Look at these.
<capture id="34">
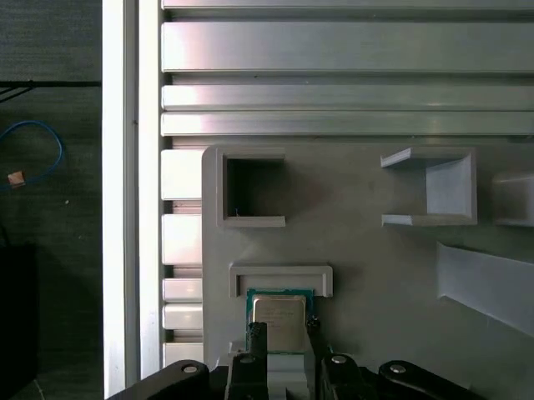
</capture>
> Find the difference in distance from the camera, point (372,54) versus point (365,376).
0.102 m
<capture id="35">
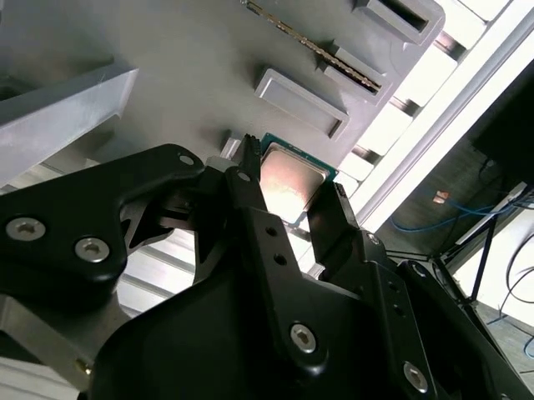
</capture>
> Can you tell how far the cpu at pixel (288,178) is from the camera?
0.153 m
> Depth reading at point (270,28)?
0.185 m
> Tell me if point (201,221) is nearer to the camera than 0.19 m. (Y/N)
Y
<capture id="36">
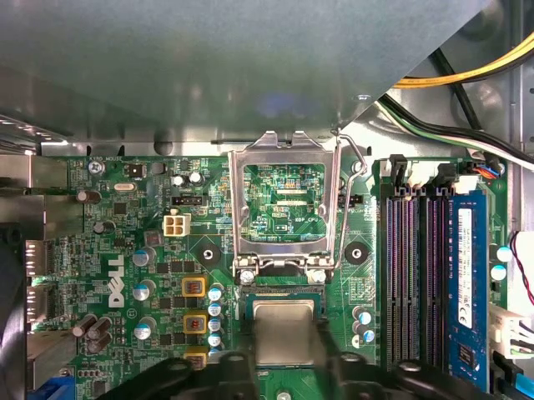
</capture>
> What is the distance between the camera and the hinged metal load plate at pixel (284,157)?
0.143 m
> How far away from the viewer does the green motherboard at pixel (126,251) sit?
0.165 m
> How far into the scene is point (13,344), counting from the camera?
0.113 m
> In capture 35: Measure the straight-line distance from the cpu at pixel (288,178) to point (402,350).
0.094 m
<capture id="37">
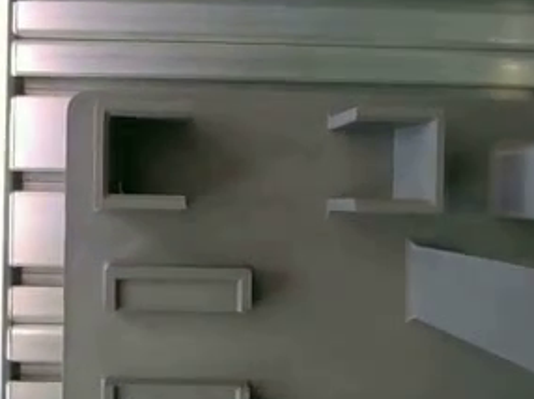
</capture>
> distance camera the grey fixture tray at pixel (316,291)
0.312 m
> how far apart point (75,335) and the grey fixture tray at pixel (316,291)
0.101 m
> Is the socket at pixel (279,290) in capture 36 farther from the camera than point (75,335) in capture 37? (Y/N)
N
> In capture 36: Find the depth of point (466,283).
0.148 m
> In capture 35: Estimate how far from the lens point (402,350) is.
0.072 m
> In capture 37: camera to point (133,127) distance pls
0.299 m
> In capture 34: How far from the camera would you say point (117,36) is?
0.204 m
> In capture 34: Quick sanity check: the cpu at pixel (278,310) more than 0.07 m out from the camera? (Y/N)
Y
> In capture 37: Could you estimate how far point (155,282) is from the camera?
0.292 m
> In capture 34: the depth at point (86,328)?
1.040 m
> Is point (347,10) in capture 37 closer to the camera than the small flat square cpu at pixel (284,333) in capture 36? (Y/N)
N
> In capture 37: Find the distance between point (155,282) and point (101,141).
0.065 m
